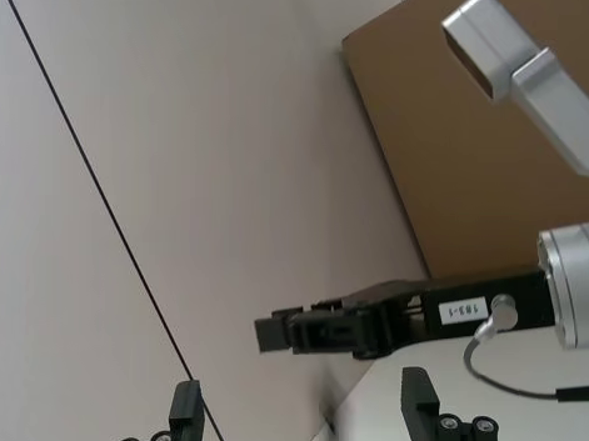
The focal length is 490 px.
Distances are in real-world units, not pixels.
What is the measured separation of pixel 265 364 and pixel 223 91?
1.199 ft

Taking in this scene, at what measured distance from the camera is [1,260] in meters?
0.414

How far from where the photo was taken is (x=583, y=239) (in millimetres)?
220

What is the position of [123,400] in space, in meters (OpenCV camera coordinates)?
(-0.165, 0.173, 0.465)

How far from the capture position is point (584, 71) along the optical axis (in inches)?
26.85

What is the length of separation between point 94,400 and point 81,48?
0.360 metres

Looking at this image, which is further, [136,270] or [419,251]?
[419,251]

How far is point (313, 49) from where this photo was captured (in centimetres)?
87.3

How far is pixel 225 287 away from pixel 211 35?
0.347 m

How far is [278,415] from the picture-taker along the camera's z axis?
61.2 centimetres

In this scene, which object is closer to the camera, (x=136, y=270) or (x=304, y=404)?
(x=136, y=270)

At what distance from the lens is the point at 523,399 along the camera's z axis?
57.3cm

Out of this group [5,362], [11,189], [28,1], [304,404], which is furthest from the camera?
[304,404]

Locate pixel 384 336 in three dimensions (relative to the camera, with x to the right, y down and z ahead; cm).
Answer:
(4.1, 5.3, 22.7)

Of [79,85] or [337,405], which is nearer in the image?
[79,85]

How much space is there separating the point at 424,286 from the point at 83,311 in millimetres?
343

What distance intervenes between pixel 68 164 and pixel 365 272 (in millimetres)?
516

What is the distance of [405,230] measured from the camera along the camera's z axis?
98.1 centimetres

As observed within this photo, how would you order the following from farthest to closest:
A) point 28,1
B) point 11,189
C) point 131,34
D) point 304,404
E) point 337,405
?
point 337,405
point 304,404
point 131,34
point 28,1
point 11,189

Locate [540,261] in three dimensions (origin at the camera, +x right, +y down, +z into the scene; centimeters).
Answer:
(11.4, 1.9, 23.0)

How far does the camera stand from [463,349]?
734 millimetres

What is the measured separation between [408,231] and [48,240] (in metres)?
0.702

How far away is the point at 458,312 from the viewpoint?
9.16 inches
